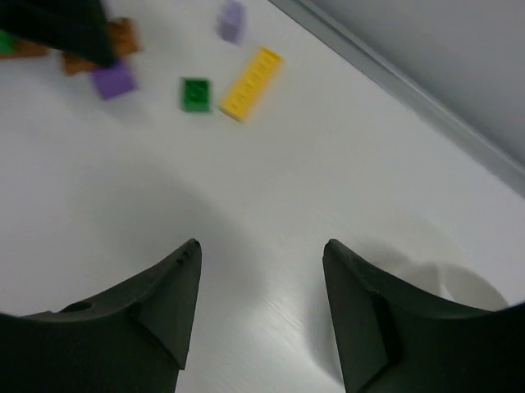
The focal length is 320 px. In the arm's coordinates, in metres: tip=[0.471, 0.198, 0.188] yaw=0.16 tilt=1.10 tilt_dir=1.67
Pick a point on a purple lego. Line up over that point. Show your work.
Purple lego: at (113, 81)
Spot straight below the gripper: (239, 269)
Offset right in the image ≈ -0.106 m
Offset up in the image ≈ 0.138 m
Image right, in the arm's axes = (cos(yaw), sin(yaw)) = (cos(0.16), sin(0.16)) = (0.987, 0.159)
Image up, in the arm's axes = (-sin(yaw), cos(yaw)) = (-0.159, 0.987)
Move = offset right × image right + offset up × image up = -0.106 × (0.987, 0.159) + 0.138 × (-0.159, 0.987) = (-0.127, 0.119) m
Target = tip + move = (0.471, 0.198) + (-0.127, 0.119) = (0.344, 0.317) m
Distance to move = √((-0.127)² + 0.119²) = 0.174 m
Lined up already (within 0.02 m)? 0.174 ≥ 0.02, so no
